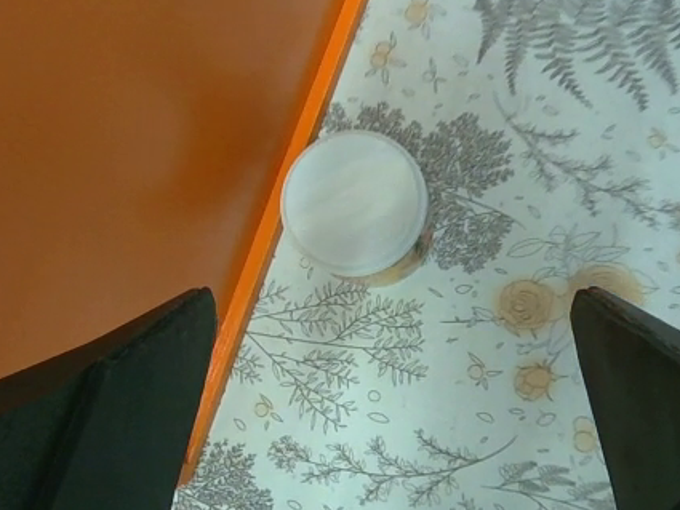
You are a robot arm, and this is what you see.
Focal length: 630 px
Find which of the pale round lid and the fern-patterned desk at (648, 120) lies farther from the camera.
the fern-patterned desk
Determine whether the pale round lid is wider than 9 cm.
no
